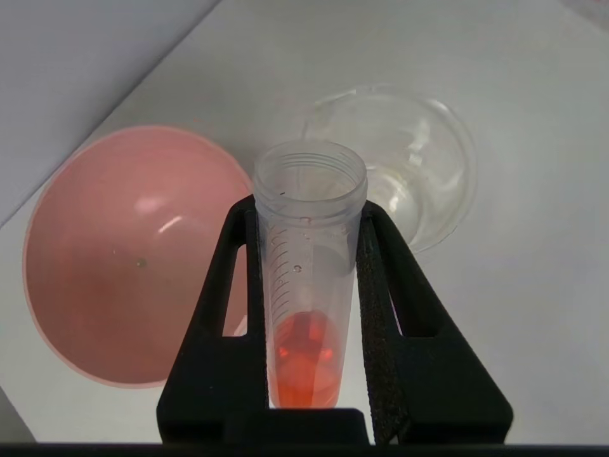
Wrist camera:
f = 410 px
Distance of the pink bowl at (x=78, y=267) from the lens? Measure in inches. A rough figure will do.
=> Depth: 10 inches.
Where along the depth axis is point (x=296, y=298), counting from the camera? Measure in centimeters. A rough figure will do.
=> I'd estimate 12 centimeters.
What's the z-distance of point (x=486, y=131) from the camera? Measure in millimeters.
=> Roughly 293 millimeters.
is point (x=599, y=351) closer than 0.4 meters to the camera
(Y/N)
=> Y
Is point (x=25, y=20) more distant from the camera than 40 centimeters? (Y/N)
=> N
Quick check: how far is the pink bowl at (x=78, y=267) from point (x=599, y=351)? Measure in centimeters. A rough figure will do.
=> 34 centimeters
